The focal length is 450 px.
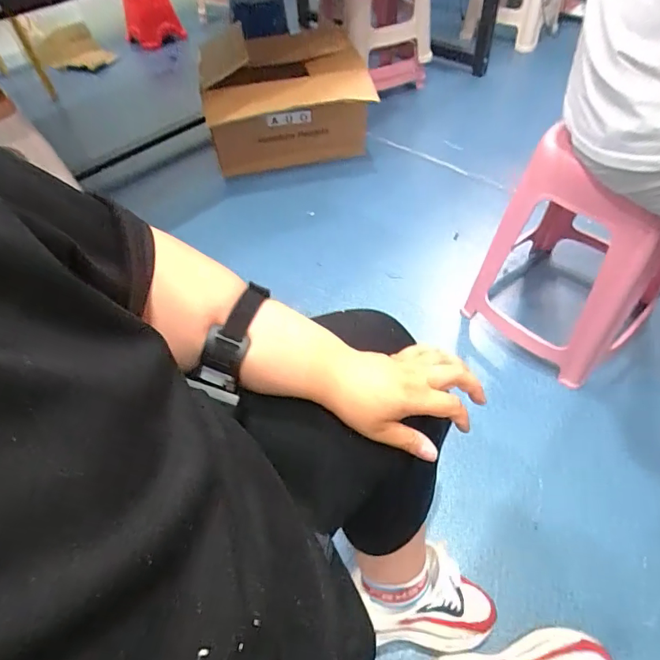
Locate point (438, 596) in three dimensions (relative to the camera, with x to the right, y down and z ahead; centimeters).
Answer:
(15.9, 39.3, 65.6)

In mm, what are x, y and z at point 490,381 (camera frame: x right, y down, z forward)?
(366, 116, 1013)

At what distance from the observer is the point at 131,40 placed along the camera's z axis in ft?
6.704

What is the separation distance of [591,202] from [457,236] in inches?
23.29

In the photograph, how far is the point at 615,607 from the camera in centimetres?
73.7

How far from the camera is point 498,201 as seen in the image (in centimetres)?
135.5

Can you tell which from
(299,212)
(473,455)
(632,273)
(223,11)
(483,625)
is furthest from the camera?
(223,11)

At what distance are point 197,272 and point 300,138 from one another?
3.938 feet

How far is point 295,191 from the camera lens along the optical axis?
55.12 inches

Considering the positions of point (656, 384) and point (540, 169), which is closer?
point (540, 169)

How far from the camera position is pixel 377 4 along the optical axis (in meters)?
1.519

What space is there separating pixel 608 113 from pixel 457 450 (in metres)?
0.636

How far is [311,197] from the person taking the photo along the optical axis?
1425mm

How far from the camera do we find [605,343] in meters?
0.921

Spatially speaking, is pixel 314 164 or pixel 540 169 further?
pixel 314 164

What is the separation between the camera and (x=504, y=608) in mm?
749

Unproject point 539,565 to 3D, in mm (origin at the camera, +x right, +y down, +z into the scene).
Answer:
(374, 419, 793)

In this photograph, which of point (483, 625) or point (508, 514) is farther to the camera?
point (508, 514)

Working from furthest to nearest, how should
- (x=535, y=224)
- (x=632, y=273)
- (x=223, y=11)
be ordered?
(x=223, y=11) → (x=535, y=224) → (x=632, y=273)

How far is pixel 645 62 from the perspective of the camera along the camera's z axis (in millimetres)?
544

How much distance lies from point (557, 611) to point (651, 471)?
13.84 inches

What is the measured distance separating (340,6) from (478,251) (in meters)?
1.009

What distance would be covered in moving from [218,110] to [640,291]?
1.124 m
